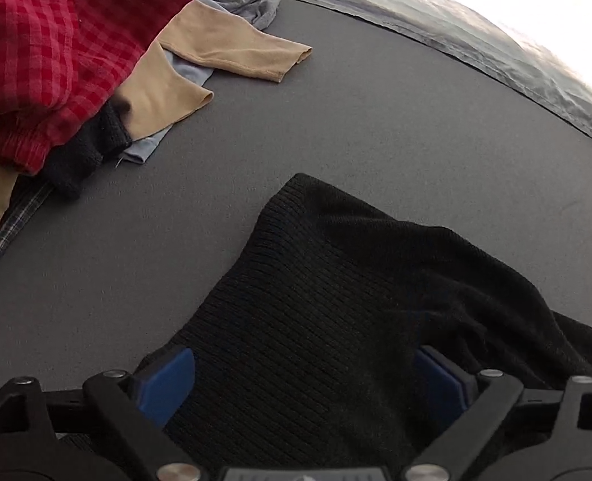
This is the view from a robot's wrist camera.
How far is it from the spot at (373, 374) over to the spot at (180, 58)?
[A] 48.1cm
[B] 32.6cm
[C] 22.1cm
Answer: [B]
Depth check: is the spot at (46, 186) in front of the spot at (373, 374) from the camera's point of view?
[A] No
[B] Yes
Answer: [A]
Could you estimate how far the spot at (10, 85) is from the camera?
[A] 17.9cm
[B] 28.1cm
[C] 11.5cm
[D] 7.3cm
Answer: [A]
